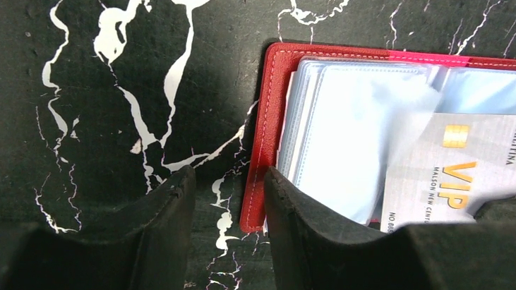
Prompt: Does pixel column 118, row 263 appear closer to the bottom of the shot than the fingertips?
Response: Yes.

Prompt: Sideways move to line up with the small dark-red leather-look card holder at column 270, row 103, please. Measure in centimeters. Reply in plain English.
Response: With respect to the gripper tips, the lateral displacement of the small dark-red leather-look card holder at column 270, row 103 is 1.9 cm right.

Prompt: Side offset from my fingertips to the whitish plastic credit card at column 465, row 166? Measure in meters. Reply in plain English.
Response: The sideways correction needed to align the end effector with the whitish plastic credit card at column 465, row 166 is 0.111 m right.

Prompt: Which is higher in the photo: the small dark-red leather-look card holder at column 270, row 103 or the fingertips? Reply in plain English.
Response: In the photo, the small dark-red leather-look card holder at column 270, row 103 appears higher than the fingertips.

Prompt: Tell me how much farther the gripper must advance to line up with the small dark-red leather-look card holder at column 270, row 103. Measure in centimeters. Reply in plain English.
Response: To be level with the small dark-red leather-look card holder at column 270, row 103, the gripper must still advance 1.6 cm.

